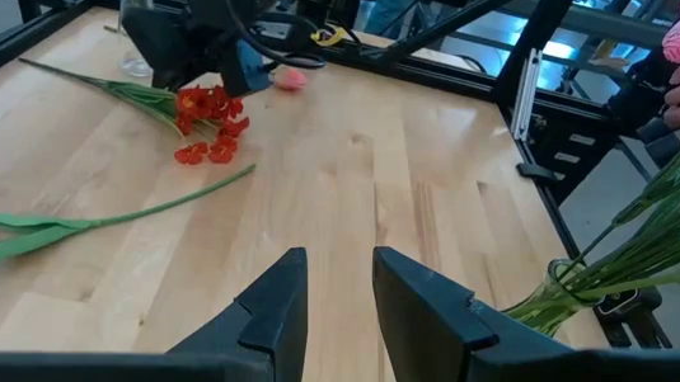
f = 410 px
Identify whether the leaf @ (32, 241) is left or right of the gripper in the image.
left
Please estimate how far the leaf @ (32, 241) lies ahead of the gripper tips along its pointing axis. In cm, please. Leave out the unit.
21.2
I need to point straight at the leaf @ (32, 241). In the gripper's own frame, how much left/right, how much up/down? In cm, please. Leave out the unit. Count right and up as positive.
[-23.4, -9.4]
